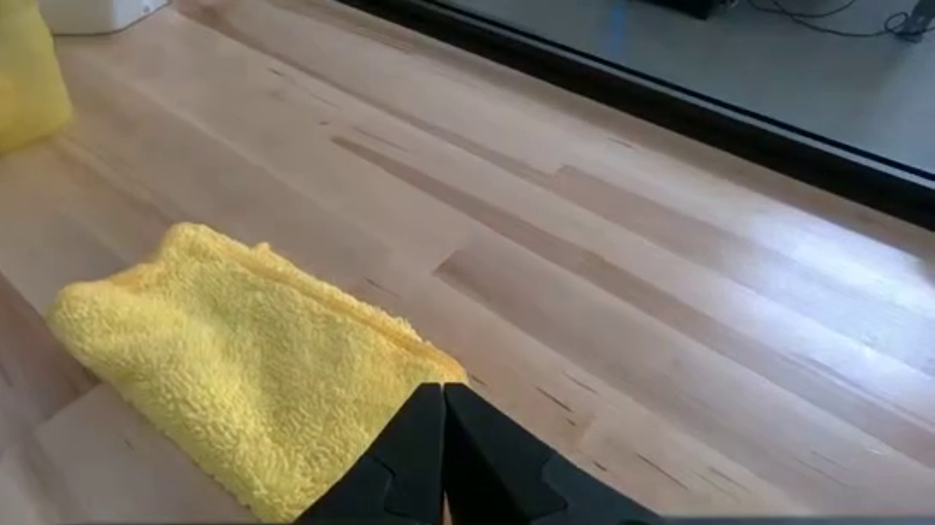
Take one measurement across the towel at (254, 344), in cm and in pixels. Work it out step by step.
Physical size ≈ 8.6 cm
Edge pixels: (170, 440), (314, 277)
Apparent size = sqrt((314 - 170)^2 + (440 - 277)^2) = 217 px
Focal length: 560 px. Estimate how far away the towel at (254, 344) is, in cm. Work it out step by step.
Depth = focal length * physical size / apparent size = 560 * 8.6 / 217 = 22.2 cm
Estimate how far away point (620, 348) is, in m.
0.24
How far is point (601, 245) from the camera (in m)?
0.28
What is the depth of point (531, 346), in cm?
23.8
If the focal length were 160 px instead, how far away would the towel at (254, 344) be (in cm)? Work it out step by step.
Depth = focal length * physical size / apparent size = 160 * 8.6 / 217 = 6.3 cm
